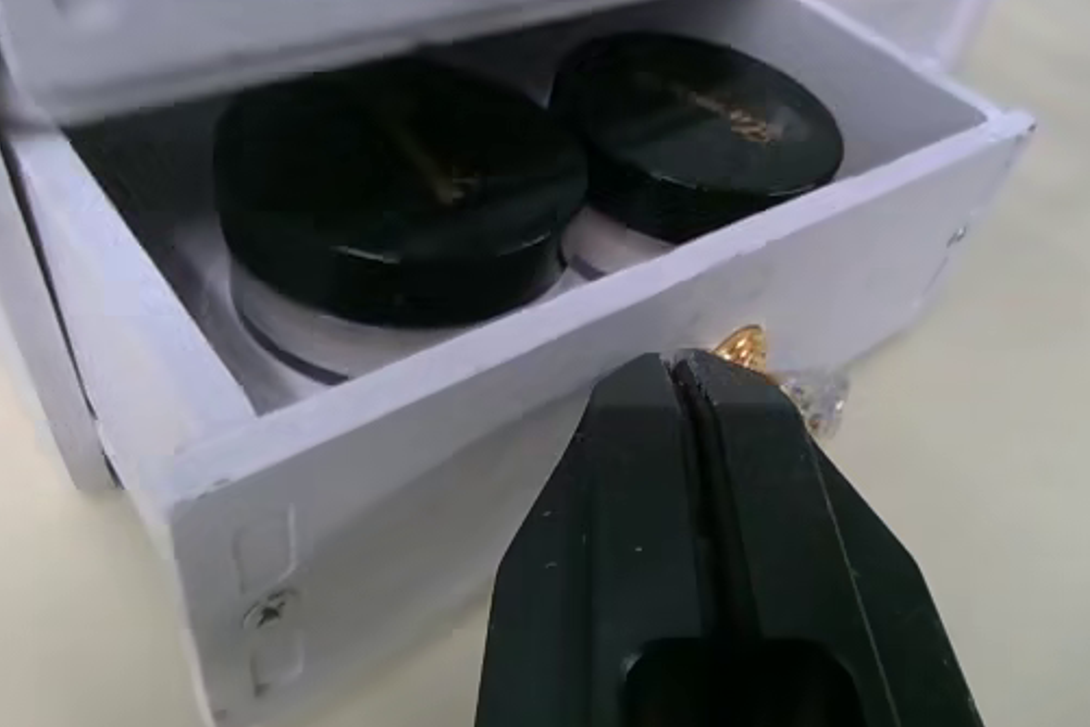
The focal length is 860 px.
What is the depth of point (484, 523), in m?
0.101
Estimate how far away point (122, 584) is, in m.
0.109
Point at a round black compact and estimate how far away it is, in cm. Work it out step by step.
Pixel: (397, 194)
Edges: (216, 192), (584, 192)
Size in pixels = 584 − 216 = 368 px
Physical size ≈ 4.9 cm
Distance = focal length × physical size / size in pixels = 860 × 4.9 / 368 = 11.5 cm
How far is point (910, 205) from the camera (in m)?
0.130
